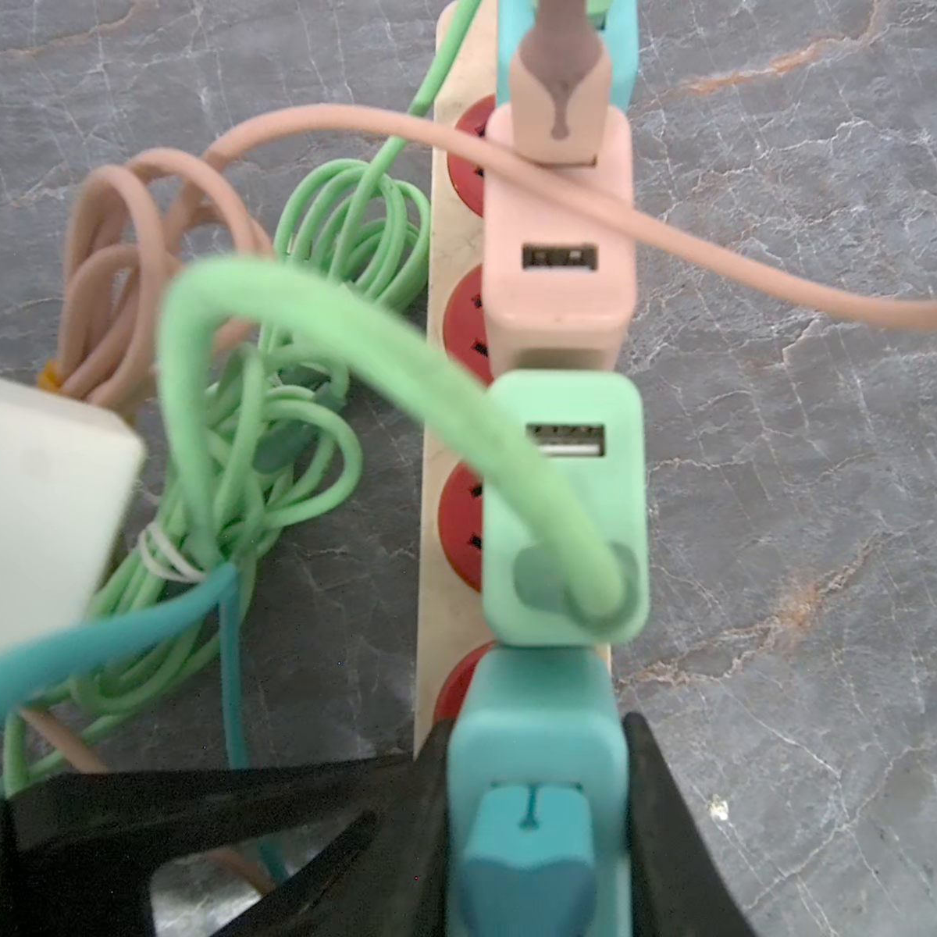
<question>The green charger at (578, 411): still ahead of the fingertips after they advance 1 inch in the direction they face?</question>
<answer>no</answer>
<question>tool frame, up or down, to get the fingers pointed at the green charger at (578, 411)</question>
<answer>up</answer>
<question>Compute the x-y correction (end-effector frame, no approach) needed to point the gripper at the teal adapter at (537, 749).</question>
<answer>0.0 inches right, then 0.9 inches up</answer>
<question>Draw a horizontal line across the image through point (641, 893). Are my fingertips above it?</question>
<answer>yes</answer>
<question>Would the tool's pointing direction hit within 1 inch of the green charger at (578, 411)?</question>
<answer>no</answer>
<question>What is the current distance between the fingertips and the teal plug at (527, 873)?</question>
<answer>1.3 inches</answer>
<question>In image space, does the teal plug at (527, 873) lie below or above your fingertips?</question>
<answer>below</answer>
